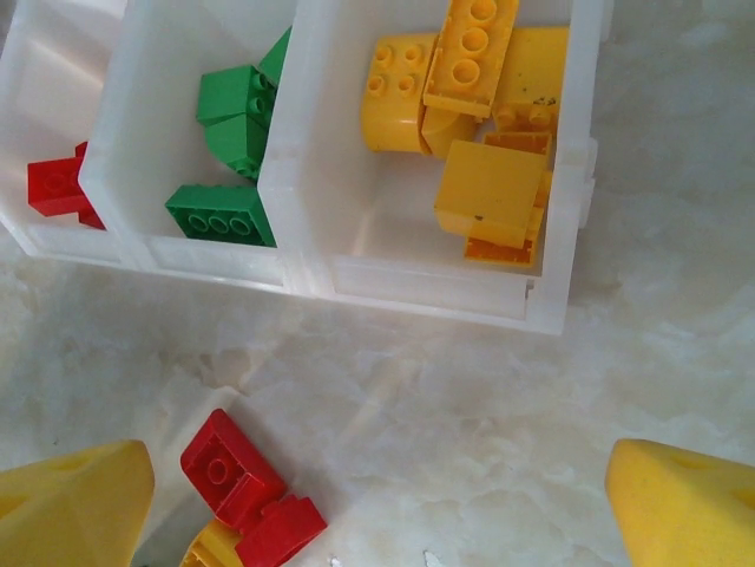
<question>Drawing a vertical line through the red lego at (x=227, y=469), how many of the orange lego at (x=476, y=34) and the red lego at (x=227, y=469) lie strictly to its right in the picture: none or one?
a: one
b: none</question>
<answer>a</answer>
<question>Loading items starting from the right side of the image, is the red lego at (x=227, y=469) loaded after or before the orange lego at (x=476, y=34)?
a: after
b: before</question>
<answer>a</answer>
